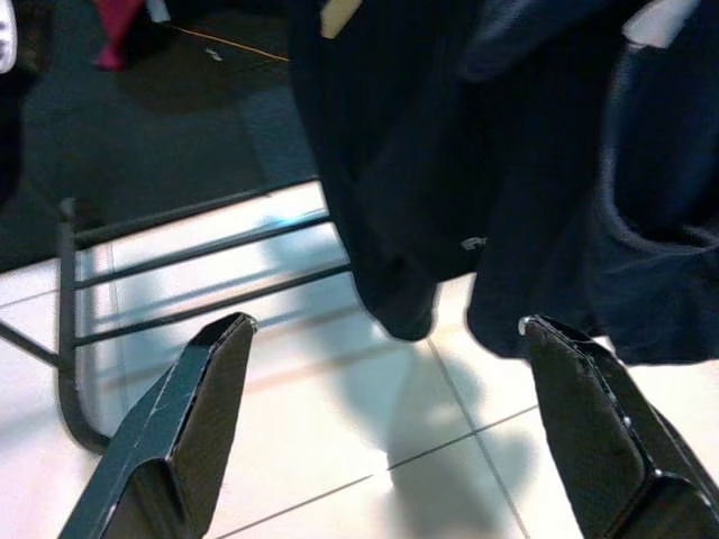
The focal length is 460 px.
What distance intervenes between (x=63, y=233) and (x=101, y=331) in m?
0.240

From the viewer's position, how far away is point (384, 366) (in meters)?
0.862

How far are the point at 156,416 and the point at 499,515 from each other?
819mm

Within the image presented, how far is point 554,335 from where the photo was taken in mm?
98

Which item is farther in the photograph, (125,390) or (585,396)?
(125,390)

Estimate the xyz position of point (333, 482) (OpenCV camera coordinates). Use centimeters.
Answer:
(-5.2, 36.7, 77.4)

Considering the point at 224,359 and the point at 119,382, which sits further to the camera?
the point at 119,382

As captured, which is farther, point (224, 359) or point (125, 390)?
point (125, 390)

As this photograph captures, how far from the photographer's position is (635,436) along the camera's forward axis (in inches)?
2.77

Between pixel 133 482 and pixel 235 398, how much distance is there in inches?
1.25

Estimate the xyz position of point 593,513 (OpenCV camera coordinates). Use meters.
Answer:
(0.040, 0.042, 0.078)

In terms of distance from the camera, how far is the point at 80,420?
74.1 cm

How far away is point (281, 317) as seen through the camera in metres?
0.909

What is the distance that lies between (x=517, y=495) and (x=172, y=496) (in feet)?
2.706

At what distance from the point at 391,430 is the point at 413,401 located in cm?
6.7

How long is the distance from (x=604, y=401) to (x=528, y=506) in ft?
2.637

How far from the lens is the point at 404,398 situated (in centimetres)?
83.5

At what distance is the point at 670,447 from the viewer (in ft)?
0.223

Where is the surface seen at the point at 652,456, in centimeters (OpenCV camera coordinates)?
(4.3, 2.8, 6.7)

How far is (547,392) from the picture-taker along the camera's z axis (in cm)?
9.8

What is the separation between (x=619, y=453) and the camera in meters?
0.072
